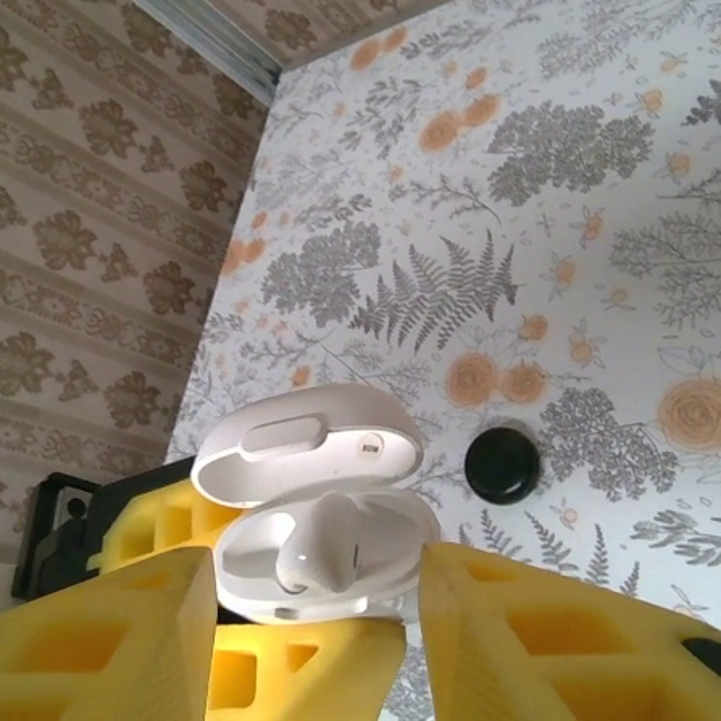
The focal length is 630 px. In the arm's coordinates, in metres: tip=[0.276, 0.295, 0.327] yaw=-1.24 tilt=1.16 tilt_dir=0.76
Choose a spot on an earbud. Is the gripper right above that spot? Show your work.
Earbud: pixel (316, 555)
Where the gripper would land: (409, 589)
Offset right in the picture ≈ -0.010 m
Offset up in the picture ≈ 0.005 m
Picture right, in the arm's axes = (cos(yaw), sin(yaw)) = (cos(-1.24), sin(-1.24)) = (0.325, -0.946)
Picture up, in the arm's axes = (-sin(yaw), cos(yaw)) = (0.946, 0.325)
Move = offset right × picture right + offset up × picture up = -0.010 × (0.325, -0.946) + 0.005 × (0.946, 0.325) = (0.001, 0.011) m
Target = tip + move = (0.276, 0.295) + (0.001, 0.011) = (0.277, 0.306) m
Distance to move = √(0.001² + 0.011²) = 0.011 m
Lined up (within 0.02 m)? 0.011 < 0.02, so yes
